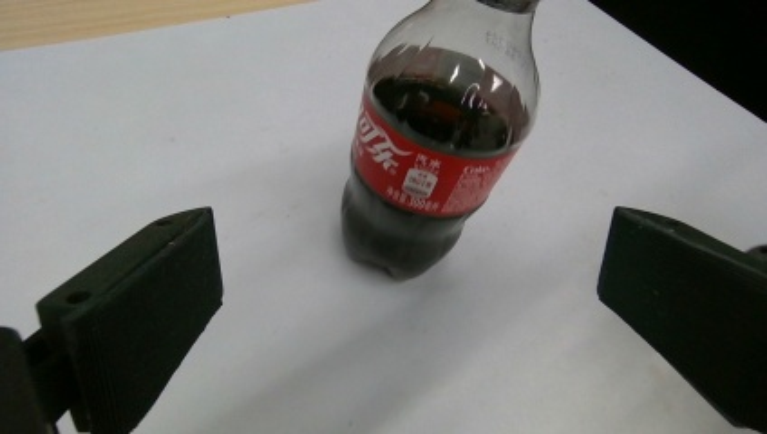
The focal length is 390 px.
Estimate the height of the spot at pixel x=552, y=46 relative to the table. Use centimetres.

0.0cm

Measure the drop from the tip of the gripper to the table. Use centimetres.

9.5cm

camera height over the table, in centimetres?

18.5cm

